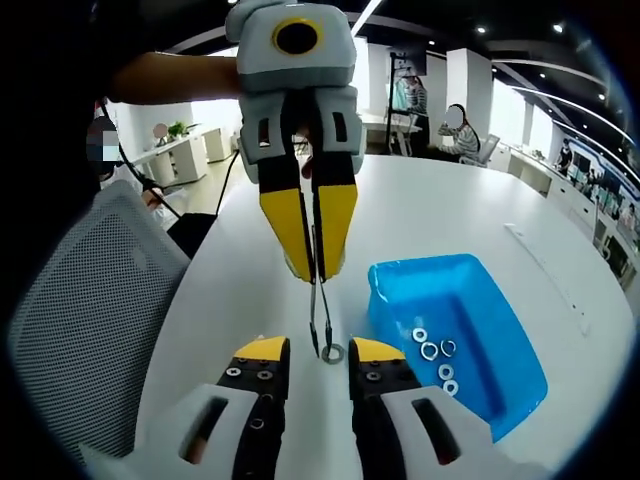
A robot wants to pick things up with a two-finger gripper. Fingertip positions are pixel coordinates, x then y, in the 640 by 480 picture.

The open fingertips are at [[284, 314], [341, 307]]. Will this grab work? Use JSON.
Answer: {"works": true}

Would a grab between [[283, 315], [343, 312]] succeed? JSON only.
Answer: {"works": true}

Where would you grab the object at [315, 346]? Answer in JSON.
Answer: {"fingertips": [[291, 316], [335, 318]]}

